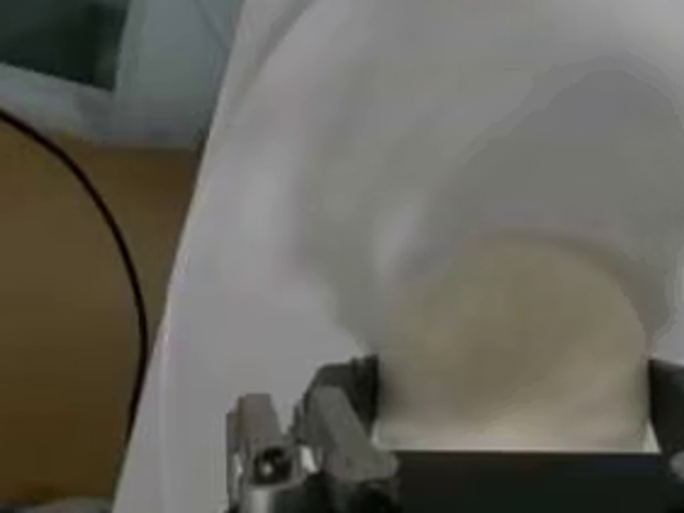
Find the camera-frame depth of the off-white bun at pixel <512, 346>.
It's about 22.3 cm away.
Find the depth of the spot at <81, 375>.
It's about 109.9 cm away.
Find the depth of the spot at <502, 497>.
It's about 15.3 cm away.
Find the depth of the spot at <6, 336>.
It's about 112.1 cm away.
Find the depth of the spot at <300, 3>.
It's about 25.3 cm away.
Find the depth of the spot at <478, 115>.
It's about 23.1 cm away.
